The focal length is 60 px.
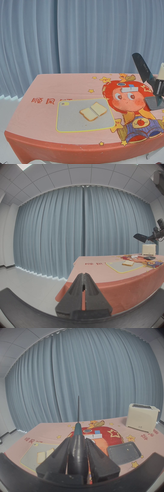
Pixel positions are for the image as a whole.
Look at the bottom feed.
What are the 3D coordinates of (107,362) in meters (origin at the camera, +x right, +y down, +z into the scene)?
(0.443, -0.789, 0.704)

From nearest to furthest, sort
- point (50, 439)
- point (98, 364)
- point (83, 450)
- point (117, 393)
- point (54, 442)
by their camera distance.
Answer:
point (83, 450) → point (54, 442) → point (50, 439) → point (98, 364) → point (117, 393)

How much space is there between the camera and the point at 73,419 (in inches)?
43.34

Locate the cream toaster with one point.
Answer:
(142, 417)

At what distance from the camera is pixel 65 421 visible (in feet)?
3.646

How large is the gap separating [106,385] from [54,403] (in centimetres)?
100.1

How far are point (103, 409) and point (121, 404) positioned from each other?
1.111 ft

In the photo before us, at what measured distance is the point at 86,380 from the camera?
0.859m

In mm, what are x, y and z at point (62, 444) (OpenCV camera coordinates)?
(-26, 47, 65)

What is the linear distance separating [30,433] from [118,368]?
1510mm

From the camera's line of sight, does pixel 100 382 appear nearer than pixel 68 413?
Yes

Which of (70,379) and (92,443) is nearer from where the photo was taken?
(92,443)

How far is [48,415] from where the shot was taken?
3.760 feet

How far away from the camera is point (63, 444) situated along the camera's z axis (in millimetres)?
65

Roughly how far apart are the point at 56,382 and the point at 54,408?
1.667 ft

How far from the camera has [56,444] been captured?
29.9 centimetres

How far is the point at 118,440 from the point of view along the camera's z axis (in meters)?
0.268

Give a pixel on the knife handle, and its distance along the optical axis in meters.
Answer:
[78,447], 0.062 meters

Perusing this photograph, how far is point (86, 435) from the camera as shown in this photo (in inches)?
12.90
